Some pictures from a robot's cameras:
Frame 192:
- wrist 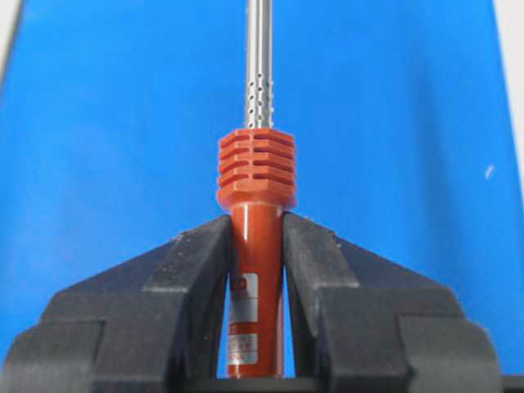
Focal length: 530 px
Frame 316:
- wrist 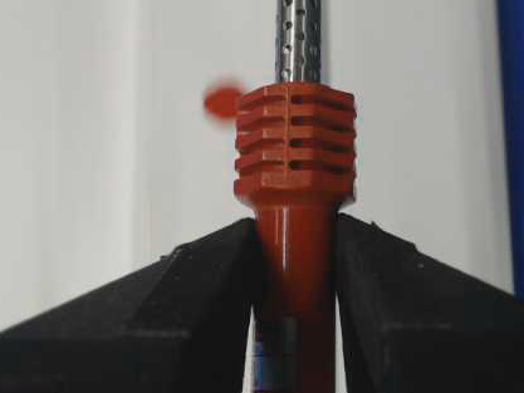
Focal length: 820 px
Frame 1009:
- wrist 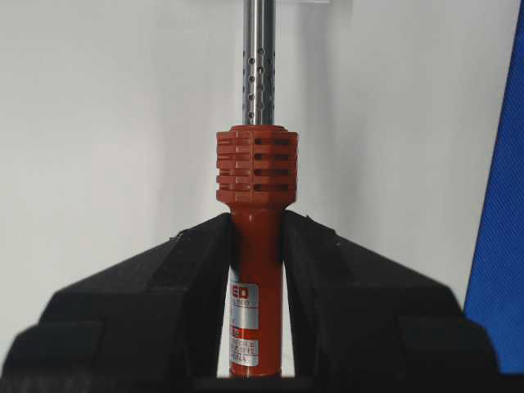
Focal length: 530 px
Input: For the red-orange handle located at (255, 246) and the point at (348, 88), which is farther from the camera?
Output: point at (348, 88)
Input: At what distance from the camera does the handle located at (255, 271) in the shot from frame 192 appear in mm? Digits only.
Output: 148
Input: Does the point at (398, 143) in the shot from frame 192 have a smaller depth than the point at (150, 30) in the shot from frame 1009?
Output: Nope
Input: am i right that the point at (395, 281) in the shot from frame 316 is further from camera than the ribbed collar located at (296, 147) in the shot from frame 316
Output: Nope
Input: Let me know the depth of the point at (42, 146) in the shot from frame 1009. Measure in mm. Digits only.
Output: 199
